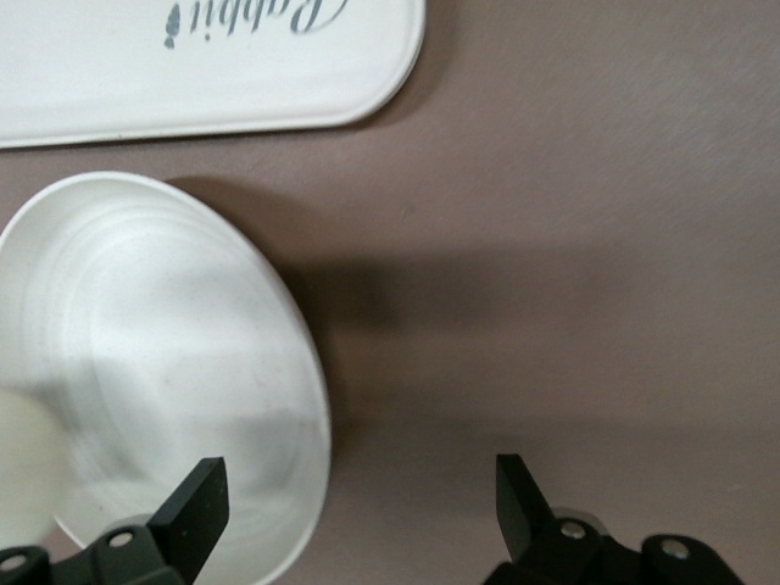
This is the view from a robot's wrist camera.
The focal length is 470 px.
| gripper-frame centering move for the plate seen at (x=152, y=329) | 0.103 metres to the left, then 0.036 metres up |
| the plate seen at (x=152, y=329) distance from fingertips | 0.128 metres |
